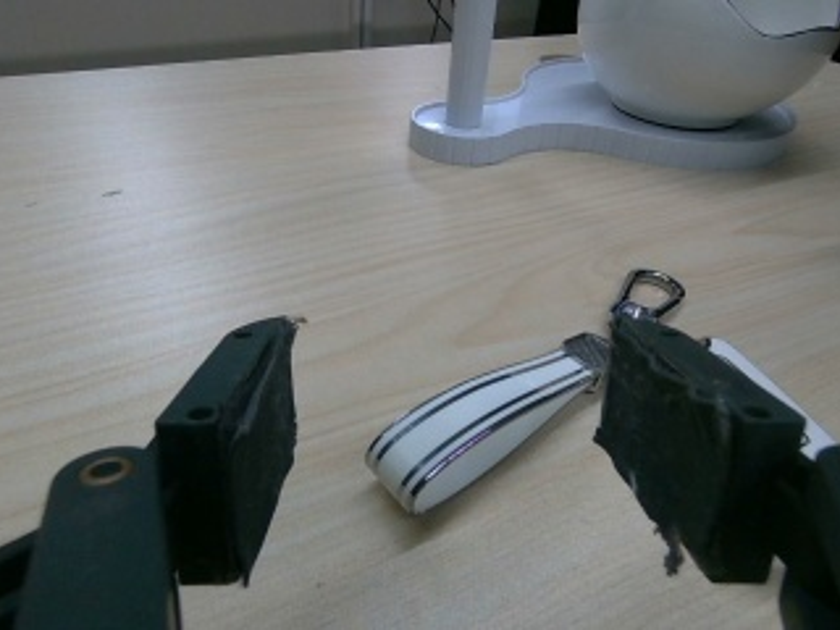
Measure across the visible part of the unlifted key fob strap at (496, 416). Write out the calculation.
Real size ≈ 2.1 cm
Edges: (473, 379), (515, 446)
Size in pixels = √((515 − 473)² + (446 − 379)²) = 79 px
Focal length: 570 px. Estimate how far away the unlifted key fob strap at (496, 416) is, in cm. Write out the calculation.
Distance from the camera = focal length × real size ÷ size in pixels = 570 × 2.1 ÷ 79 = 15.2 cm
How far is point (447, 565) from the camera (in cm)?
13.3
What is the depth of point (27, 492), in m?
0.141
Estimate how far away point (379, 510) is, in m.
0.143
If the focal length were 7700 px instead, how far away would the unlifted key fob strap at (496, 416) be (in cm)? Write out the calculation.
Distance from the camera = focal length × real size ÷ size in pixels = 7700 × 2.1 ÷ 79 = 204.7 cm
